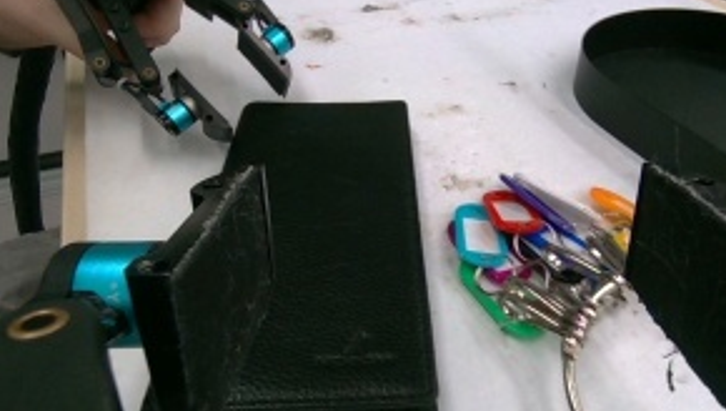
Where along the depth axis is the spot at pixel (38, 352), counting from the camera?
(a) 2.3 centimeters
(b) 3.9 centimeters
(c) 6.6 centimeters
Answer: (c) 6.6 centimeters
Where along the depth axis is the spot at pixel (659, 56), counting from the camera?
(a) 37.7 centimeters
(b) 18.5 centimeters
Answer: (a) 37.7 centimeters
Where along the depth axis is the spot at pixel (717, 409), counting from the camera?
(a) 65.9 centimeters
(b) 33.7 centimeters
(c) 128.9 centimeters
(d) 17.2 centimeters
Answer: (d) 17.2 centimeters
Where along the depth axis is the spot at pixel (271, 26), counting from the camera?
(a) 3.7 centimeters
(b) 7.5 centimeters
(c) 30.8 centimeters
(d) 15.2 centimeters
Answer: (c) 30.8 centimeters
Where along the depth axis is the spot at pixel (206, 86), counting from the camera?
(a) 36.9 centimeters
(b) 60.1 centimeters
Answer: (a) 36.9 centimeters
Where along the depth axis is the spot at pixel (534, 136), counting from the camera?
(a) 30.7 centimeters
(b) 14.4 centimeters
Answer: (a) 30.7 centimeters
